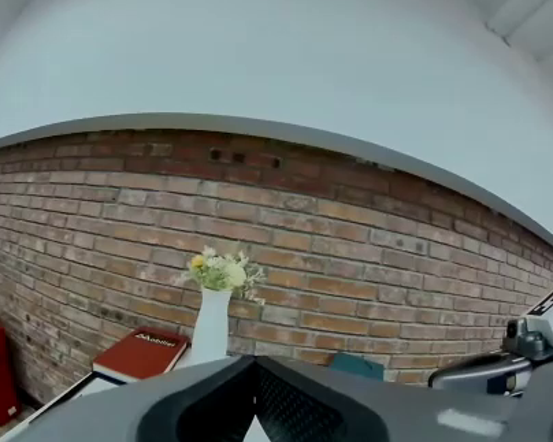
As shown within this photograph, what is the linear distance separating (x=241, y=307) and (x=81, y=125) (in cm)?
84.8

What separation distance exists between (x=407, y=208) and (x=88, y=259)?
1.138 metres

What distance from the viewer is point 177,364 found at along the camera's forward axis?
42.3 cm

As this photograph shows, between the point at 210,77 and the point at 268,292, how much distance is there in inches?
25.82

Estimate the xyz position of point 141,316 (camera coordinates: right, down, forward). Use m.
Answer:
(-0.441, 0.306, 0.540)

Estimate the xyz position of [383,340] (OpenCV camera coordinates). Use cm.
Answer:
(37.9, 38.8, 60.0)

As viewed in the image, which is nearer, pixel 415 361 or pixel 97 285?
pixel 97 285

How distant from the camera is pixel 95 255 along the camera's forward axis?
0.557 metres

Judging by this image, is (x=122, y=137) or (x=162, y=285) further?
(x=122, y=137)

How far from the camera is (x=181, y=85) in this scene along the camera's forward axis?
52.2 centimetres

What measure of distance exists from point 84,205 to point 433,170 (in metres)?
1.189

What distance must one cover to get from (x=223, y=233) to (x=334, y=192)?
0.368 metres

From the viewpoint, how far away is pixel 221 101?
520 mm

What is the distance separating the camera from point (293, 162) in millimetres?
662

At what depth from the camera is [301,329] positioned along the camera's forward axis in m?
0.583

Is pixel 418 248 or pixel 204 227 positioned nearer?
pixel 204 227

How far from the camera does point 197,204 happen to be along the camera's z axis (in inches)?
24.26

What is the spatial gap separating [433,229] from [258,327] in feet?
2.300

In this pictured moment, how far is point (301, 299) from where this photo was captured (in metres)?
0.598

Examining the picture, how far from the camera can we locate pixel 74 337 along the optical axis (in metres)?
0.492

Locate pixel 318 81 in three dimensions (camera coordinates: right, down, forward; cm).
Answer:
(12.5, -40.0, 55.2)
